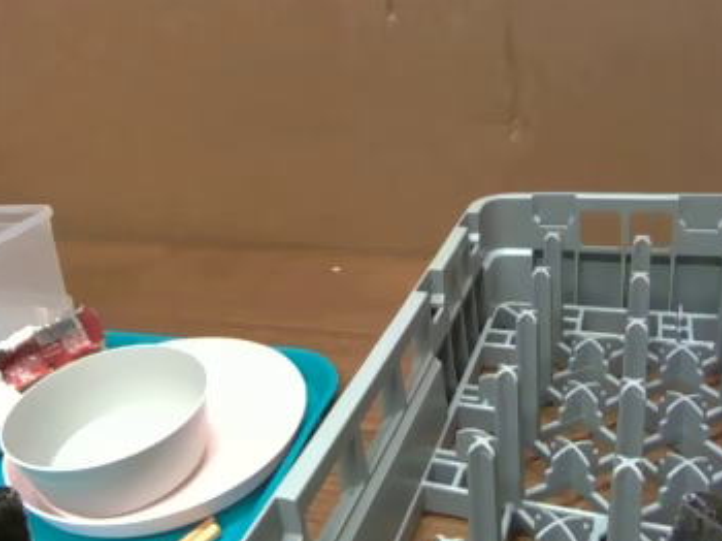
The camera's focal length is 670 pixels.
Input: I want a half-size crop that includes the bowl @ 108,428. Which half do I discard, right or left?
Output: right
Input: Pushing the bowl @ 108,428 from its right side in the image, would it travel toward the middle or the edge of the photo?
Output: the edge
